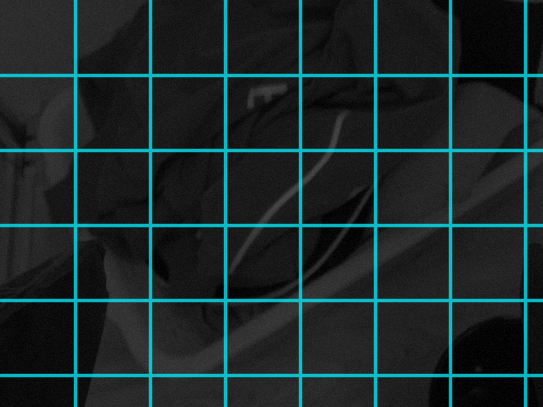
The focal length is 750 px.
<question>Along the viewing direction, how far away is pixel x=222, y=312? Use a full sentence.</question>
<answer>The range from the camera to pixel x=222, y=312 is 20.3 inches.</answer>
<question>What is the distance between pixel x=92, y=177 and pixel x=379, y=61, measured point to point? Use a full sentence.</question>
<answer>Going straight from pixel x=92, y=177 to pixel x=379, y=61 covers 8.0 inches.</answer>
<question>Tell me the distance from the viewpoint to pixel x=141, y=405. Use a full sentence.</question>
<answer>The image puts pixel x=141, y=405 at a depth of 21.9 inches.</answer>
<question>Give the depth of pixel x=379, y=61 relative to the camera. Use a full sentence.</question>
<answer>From where the picture was taken, pixel x=379, y=61 is about 16.5 inches away.</answer>
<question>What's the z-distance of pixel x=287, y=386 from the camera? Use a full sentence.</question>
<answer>Pixel x=287, y=386 sits 21.1 inches from the camera.</answer>
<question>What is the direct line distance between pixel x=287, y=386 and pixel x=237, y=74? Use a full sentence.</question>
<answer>Measured point to point, pixel x=287, y=386 and pixel x=237, y=74 are 9.0 inches apart.</answer>
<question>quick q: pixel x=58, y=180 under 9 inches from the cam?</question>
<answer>No</answer>
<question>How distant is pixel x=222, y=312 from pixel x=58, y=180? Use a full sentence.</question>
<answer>In the real scene, pixel x=58, y=180 and pixel x=222, y=312 are separated by 5.9 inches, point to point.</answer>
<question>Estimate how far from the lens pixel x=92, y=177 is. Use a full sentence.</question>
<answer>In this image, the depth of pixel x=92, y=177 is roughly 19.5 inches.</answer>
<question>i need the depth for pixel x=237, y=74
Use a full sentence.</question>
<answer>Pixel x=237, y=74 appears at a camera distance of 17.3 inches.</answer>
